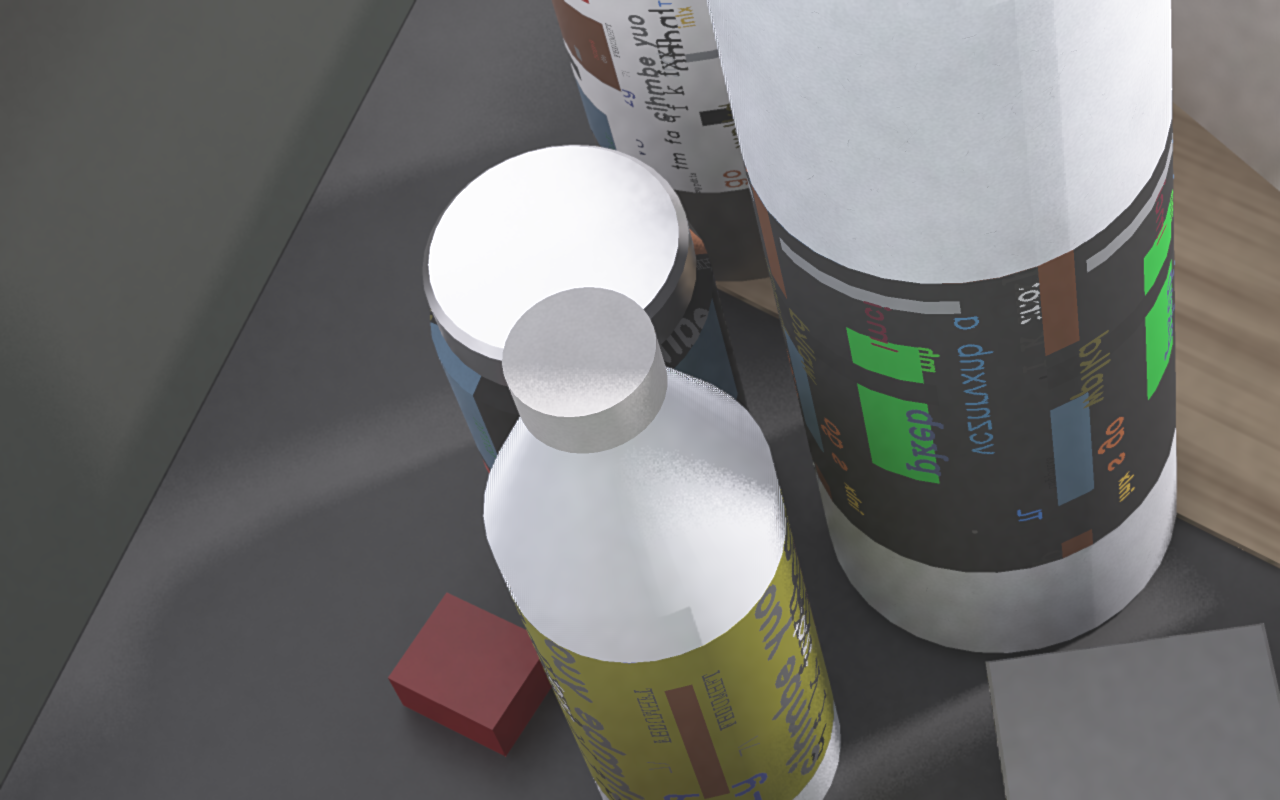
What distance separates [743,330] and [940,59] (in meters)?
0.256

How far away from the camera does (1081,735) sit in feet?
1.875

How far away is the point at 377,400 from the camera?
0.712m

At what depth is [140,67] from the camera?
2.634 feet

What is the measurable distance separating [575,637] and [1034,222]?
0.416 feet

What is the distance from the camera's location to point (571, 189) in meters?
0.598

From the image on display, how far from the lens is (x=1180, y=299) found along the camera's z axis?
0.680 metres

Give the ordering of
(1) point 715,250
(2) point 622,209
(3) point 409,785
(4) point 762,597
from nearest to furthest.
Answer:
(4) point 762,597, (2) point 622,209, (3) point 409,785, (1) point 715,250

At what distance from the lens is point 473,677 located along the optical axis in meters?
0.641

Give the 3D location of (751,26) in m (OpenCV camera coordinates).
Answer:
(0.020, -0.067, 0.467)

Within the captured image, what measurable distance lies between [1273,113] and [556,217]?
0.201m

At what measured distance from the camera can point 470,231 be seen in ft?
1.958

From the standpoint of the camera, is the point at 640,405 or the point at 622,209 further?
the point at 622,209

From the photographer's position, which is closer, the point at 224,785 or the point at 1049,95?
the point at 1049,95

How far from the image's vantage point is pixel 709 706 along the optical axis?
0.555 metres

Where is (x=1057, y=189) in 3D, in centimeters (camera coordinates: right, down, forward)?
(7.9, -4.0, 48.8)

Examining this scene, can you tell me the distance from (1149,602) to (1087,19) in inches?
8.67
